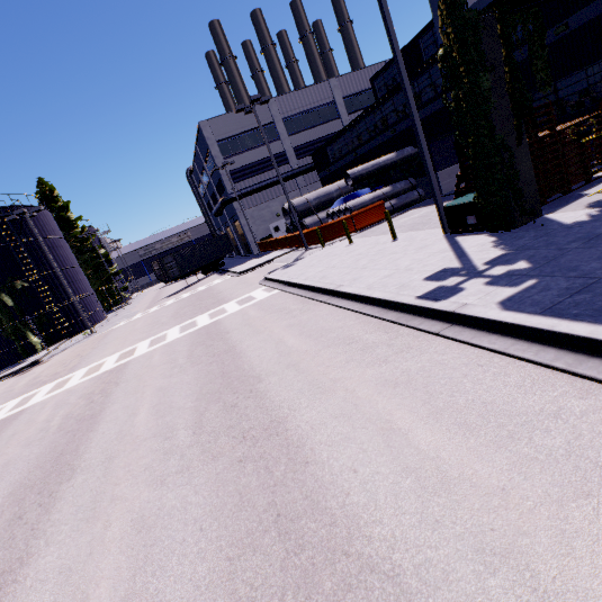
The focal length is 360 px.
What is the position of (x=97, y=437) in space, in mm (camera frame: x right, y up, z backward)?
(-4402, -2946, -7554)

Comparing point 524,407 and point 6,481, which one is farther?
point 6,481

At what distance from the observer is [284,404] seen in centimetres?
586

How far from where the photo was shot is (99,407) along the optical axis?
9463mm

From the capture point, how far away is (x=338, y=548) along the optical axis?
3075 millimetres

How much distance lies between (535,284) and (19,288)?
35704mm

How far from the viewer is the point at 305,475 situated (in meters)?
4.09

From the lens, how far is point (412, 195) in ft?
85.2

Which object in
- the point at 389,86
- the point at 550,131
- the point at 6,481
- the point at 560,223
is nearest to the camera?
the point at 6,481

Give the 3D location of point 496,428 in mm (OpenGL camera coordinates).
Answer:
(2010, -1313, -3730)

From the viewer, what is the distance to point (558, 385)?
3995 mm

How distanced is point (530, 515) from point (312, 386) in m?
3.69

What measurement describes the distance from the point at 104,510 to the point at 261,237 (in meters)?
38.6

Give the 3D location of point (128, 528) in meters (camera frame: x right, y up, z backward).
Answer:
(-2.15, -2.83, -4.33)

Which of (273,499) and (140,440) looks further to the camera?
(140,440)

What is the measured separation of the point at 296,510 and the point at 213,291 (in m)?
21.9

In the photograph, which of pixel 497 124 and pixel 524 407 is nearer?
pixel 524 407

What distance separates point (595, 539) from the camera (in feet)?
8.09

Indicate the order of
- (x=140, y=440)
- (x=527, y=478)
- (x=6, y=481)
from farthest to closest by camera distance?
(x=6, y=481), (x=140, y=440), (x=527, y=478)

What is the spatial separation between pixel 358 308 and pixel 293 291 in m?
5.28

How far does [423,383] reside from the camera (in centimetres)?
498

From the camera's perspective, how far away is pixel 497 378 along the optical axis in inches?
176

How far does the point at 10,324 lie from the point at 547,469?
3574 centimetres
